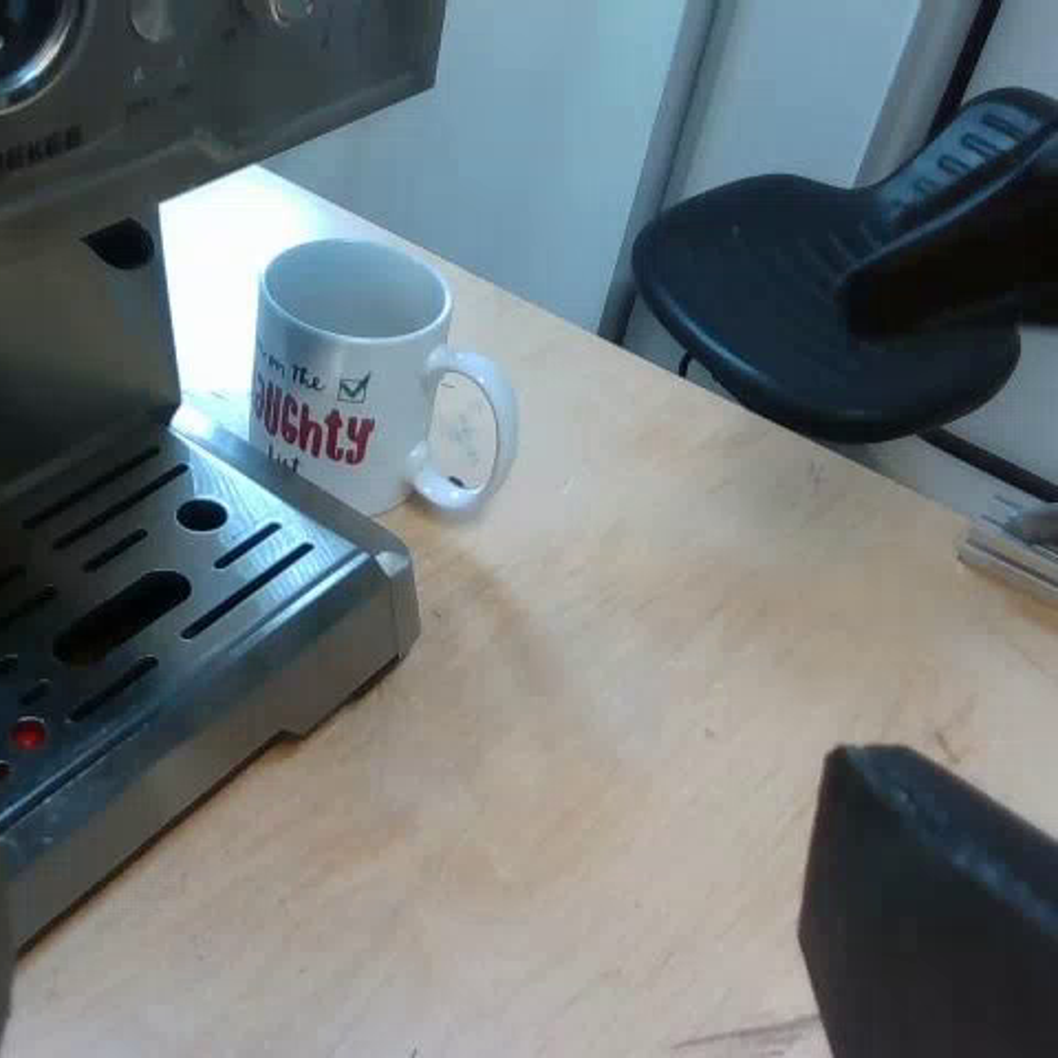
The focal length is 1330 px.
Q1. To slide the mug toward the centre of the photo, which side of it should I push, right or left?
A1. Left

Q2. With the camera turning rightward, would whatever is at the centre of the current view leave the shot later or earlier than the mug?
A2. Later

